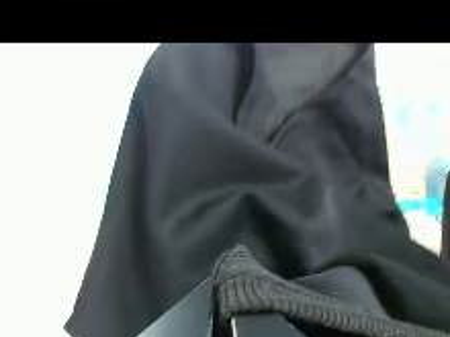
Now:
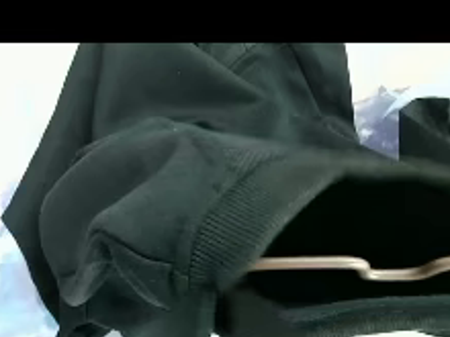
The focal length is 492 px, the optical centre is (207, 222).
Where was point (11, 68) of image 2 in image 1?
[77, 119]
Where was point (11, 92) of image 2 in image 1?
[72, 143]
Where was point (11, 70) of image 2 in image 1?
[76, 121]
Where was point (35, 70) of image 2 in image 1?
[100, 125]
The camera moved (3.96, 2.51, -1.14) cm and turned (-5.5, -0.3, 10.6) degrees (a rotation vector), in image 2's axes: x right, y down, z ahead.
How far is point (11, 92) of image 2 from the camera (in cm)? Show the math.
Match in image 1: (72, 143)
Lens distortion: small
With the camera's turn undone = (72, 143) rotated by (5.5, 0.3, -10.6) degrees = (56, 121)
Disparity in x = 56 - 11 = 45 px
Pixels from centre = 56 - 207 = -151 px
Depth = (focal length · move right - pixels from centre · move ahead) / disparity = (492 · 3.96 - (-151) · (-1.14)) / 45 = (1948.32 - 172.14) / 45 = 1776.18 / 45 = 39.5 cm
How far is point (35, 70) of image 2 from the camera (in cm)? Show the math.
Match in image 1: (100, 125)
Lens distortion: small
With the camera's turn undone = (100, 125) rotated by (5.5, 0.3, -10.6) degrees = (80, 97)
Disparity in x = 80 - 35 = 45 px
Pixels from centre = 80 - 207 = -127 px
Depth = (focal length · move right - pixels from centre · move ahead) / disparity = (492 · 3.96 - (-127) · (-1.14)) / 45 = (1948.32 - 144.78) / 45 = 1803.54 / 45 = 40.1 cm
